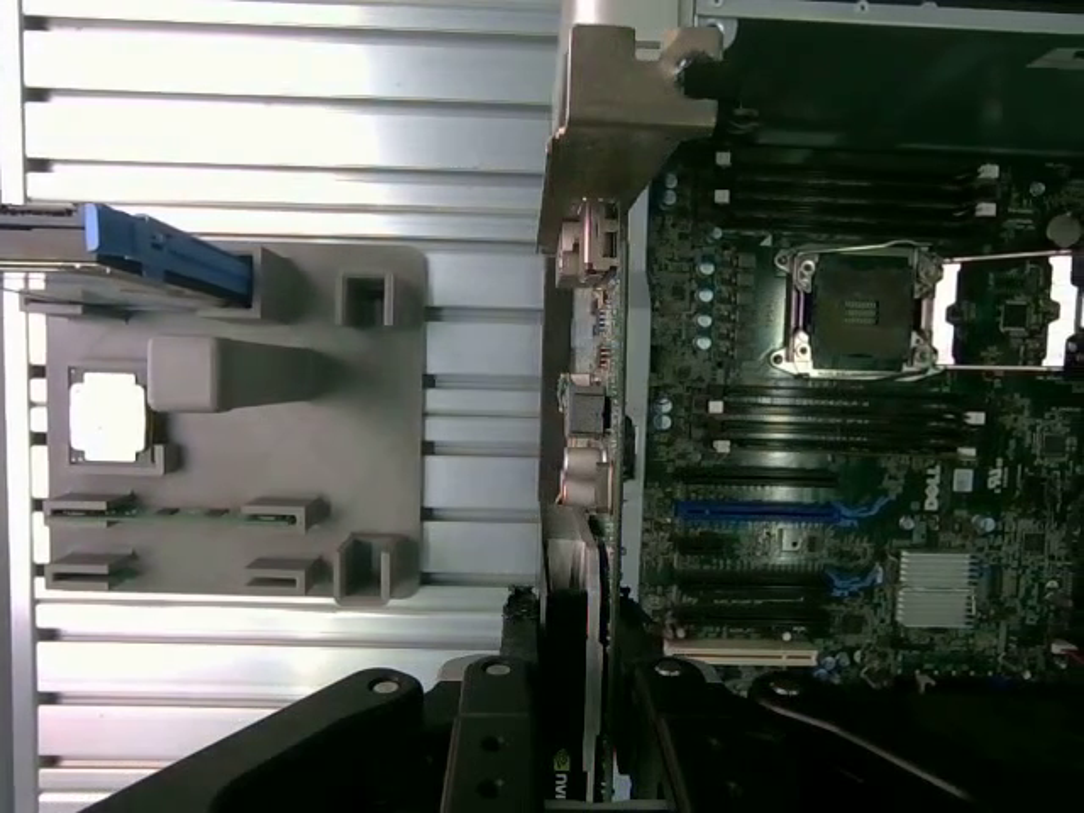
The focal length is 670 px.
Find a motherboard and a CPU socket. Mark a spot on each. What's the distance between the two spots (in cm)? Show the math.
Motherboard: at (864, 498), depth: about 38.4 cm
CPU socket: at (859, 304), depth: about 37.7 cm
Difference across the image: about 11.2 cm
Depth difference = 38.4 - 37.7 = 0.7 cm
Total distance = sqrt(difference across the image^2 + depth difference^2) = sqrt(11.2^2 + 0.7^2) = 11.2 cm
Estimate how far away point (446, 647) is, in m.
0.40
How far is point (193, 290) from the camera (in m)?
0.30
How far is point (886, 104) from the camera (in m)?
0.31
